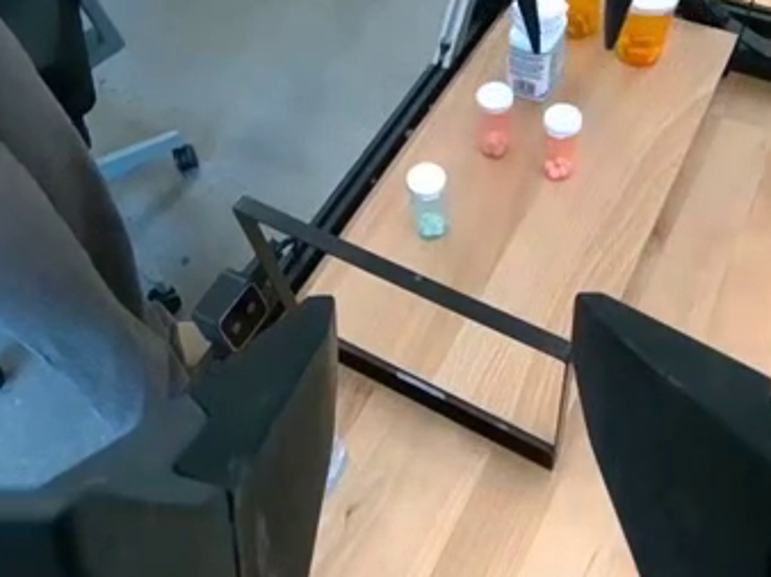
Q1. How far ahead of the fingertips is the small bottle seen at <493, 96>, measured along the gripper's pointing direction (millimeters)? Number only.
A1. 441

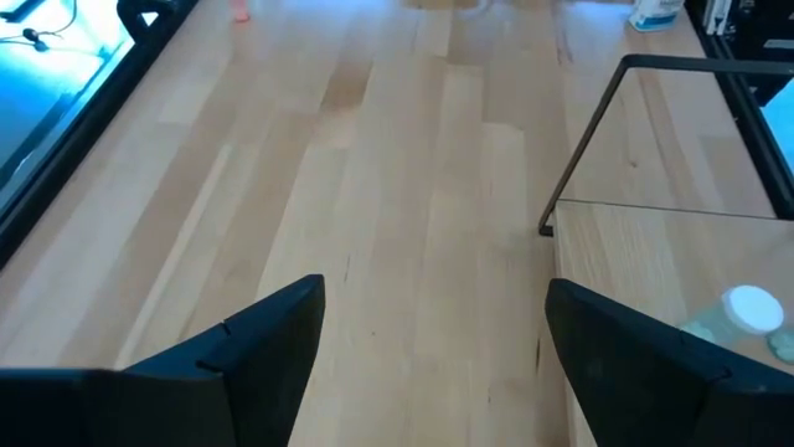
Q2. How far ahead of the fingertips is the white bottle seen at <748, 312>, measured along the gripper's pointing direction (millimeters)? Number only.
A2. 95

